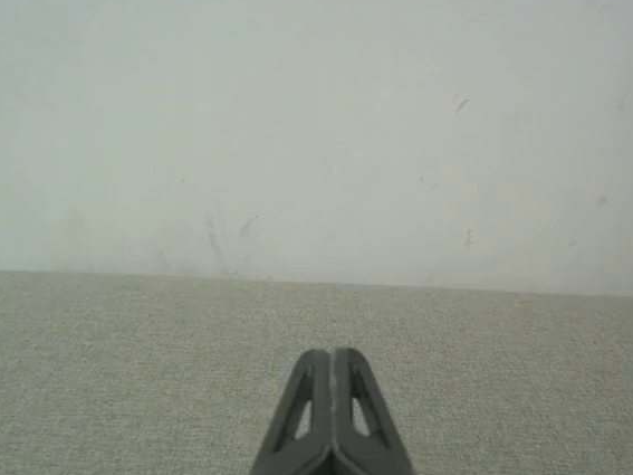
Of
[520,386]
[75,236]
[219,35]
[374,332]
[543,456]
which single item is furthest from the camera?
[75,236]

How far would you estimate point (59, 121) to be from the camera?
0.543 m

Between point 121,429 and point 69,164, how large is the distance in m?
0.359

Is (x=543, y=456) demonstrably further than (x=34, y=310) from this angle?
No

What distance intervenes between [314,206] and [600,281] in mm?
313

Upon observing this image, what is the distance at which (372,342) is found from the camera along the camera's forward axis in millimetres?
352

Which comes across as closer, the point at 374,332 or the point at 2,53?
the point at 374,332

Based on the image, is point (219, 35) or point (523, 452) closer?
point (523, 452)

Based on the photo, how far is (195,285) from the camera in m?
0.446

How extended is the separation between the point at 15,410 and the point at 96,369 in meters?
0.048

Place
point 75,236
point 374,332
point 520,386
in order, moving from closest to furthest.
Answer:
1. point 520,386
2. point 374,332
3. point 75,236

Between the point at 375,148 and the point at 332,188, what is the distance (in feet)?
0.190

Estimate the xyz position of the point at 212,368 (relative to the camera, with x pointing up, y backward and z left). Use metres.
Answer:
(-0.078, -0.328, 0.062)

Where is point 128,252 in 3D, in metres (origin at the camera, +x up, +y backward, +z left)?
(-0.016, -0.597, 0.197)

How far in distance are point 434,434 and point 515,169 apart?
0.334m

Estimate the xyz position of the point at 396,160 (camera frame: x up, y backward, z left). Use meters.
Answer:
(0.073, -0.534, -0.077)

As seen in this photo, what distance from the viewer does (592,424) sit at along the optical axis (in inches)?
10.86

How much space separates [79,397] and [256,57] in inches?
12.89

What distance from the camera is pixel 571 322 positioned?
1.242ft

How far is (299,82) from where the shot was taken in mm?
512

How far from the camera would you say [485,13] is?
477mm

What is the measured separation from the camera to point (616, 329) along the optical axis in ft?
1.211

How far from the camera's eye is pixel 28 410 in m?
0.293
